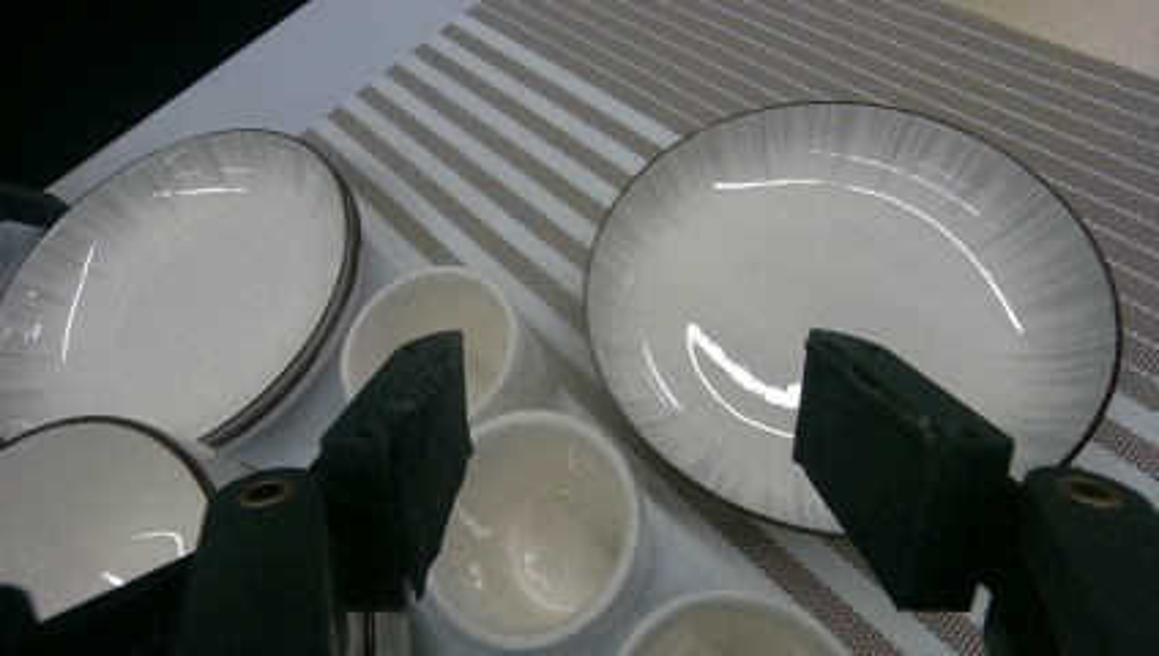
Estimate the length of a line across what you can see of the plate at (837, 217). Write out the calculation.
Physical size ≈ 17.8 cm
Edges: (606, 376), (1085, 233)
Size in pixels = sqrt((1085 - 606)^2 + (376 - 233)^2) = 500 px
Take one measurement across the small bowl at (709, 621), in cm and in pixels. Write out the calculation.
Physical size ≈ 4.2 cm
Edges: (638, 623), (818, 623)
Size in pixels = 818 - 638 = 180 px
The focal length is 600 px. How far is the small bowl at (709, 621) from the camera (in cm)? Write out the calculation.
Depth = focal length * physical size / size in pixels = 600 * 4.2 / 180 = 14.0 cm
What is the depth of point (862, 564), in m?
0.202
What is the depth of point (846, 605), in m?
0.197
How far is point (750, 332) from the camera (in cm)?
24.6
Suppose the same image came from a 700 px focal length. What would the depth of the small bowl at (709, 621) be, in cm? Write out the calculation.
Depth = focal length * physical size / size in pixels = 700 * 4.2 / 180 = 16.3 cm
